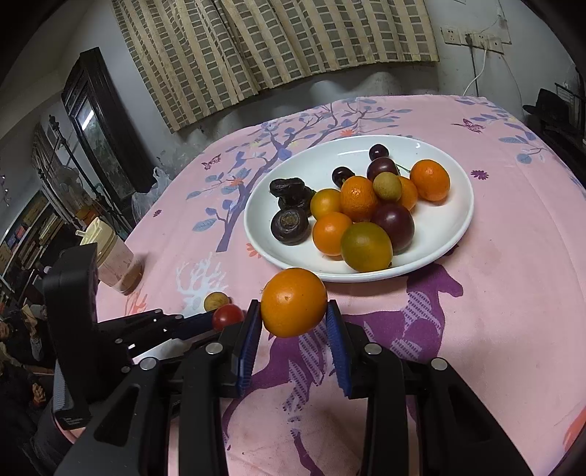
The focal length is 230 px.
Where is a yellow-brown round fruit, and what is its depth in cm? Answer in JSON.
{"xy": [367, 248], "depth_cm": 15.0}
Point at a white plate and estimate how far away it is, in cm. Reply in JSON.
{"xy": [440, 225], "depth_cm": 18.4}
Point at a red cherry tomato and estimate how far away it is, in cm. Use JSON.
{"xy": [229, 314], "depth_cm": 18.0}
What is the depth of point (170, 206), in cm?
44.5
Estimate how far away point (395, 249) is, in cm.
17.3
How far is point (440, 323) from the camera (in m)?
0.135
